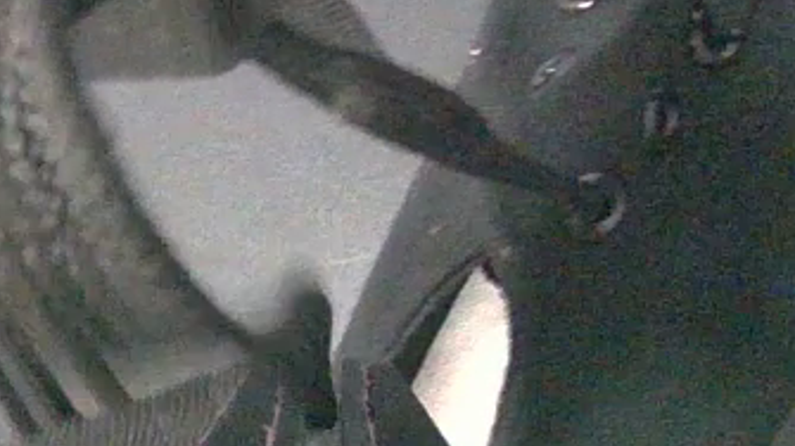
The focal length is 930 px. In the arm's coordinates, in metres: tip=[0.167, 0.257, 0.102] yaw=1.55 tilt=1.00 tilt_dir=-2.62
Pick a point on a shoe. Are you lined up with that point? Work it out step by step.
Shoe: pixel (779, 181)
Going straight down, the gripper lands at: (506, 415)
Error right in the picture: about 0.034 m
Error up in the picture: about 0.031 m
Picture right, in the arm's axes = (cos(yaw), sin(yaw)) = (cos(1.55), sin(1.55)) = (0.021, 1.000)
Picture up, in the arm's axes = (-sin(yaw), cos(yaw)) = (-1.000, 0.021)
Move = error right * picture right + error up * picture up = 0.034 * (0.021, 1.000) + 0.031 * (-1.000, 0.021) = (-0.030, 0.035) m
Goal = tip + move = (0.167, 0.257) + (-0.030, 0.035) = (0.137, 0.292) m
Length of the move = sqrt((-0.030)^2 + 0.035^2) = 0.046 m
Lined up (within 0.02 m)? 0.046 >= 0.02, so no
